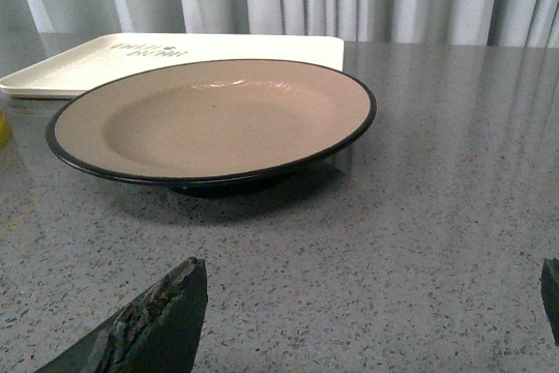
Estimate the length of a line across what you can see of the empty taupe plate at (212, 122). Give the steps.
Real size ≈ 20.5 cm
Edge pixels: (49, 145), (375, 113)
Size in the image = √((375 - 49)² + (145 - 113)²) = 328 px
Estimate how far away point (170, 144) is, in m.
0.319
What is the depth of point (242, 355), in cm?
17.4
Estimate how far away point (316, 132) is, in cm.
31.4
